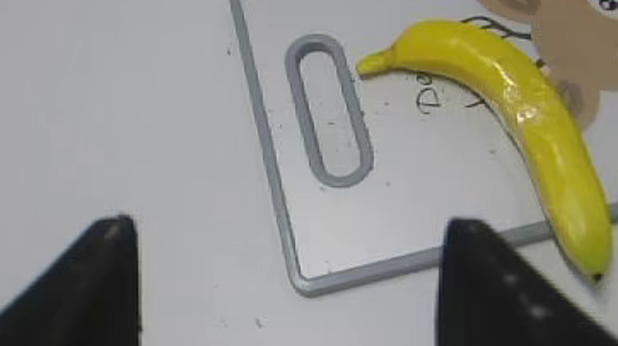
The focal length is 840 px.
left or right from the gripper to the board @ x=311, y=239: right
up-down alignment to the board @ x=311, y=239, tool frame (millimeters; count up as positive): -209
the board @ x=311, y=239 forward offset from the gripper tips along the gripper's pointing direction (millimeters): 338
